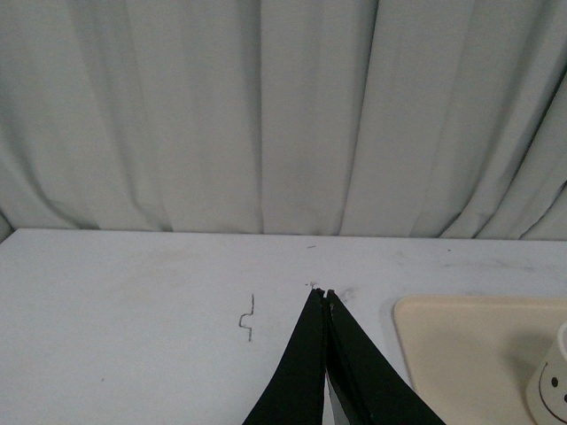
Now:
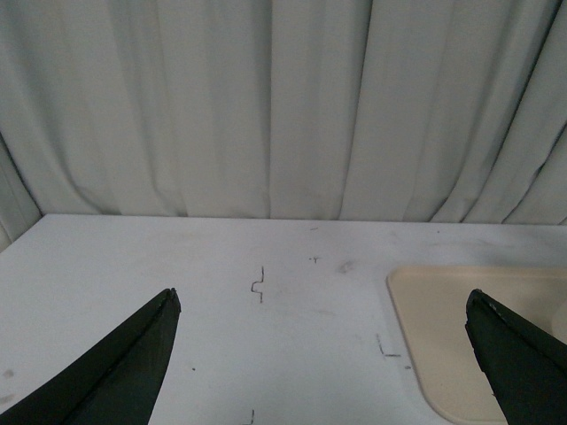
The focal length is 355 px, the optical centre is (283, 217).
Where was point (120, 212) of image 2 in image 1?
[98, 227]
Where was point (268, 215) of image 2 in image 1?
[261, 230]
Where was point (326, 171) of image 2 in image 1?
[325, 185]
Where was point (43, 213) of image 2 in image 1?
[14, 228]
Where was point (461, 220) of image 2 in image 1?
[474, 236]
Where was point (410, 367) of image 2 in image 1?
out of view
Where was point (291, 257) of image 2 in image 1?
[286, 282]
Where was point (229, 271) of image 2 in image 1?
[215, 300]
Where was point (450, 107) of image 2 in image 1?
[468, 115]
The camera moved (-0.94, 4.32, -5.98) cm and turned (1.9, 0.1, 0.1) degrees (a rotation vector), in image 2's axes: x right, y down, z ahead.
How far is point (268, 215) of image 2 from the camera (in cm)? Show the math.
In image 1: (261, 230)
Lens distortion: small
Without the rotation = (261, 230) rotated by (-1.9, -0.1, -0.1) degrees = (260, 242)
Shift in y = 242 - 215 = 27 px
Pixels from centre = 242 - 217 = 25 px
Depth = (focal length · move down - pixels from centre · move ahead) / shift = (355 · 4.32 - 25 · (-5.98)) / 27 = (1533.6 - (-149.5)) / 27 = 1683.1 / 27 = 62.3 cm
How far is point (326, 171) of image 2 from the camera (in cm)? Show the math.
In image 1: (325, 185)
Lens distortion: small
Without the rotation = (325, 185) rotated by (-1.9, -0.1, -0.1) degrees = (324, 197)
Shift in y = 197 - 171 = 26 px
Pixels from centre = 197 - 217 = -20 px
Depth = (focal length · move down - pixels from centre · move ahead) / shift = (355 · 4.32 - (-20) · (-5.98)) / 26 = (1533.6 - 119.6) / 26 = 1414 / 26 = 54.4 cm
